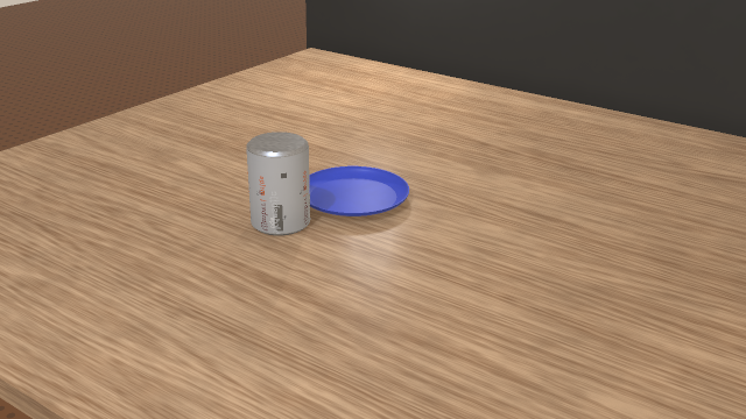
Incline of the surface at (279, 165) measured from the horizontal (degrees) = 90°
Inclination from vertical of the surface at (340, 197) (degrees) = 90°
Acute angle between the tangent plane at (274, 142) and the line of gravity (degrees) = 90°
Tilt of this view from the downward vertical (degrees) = 64°
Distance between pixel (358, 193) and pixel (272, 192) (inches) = 7 in
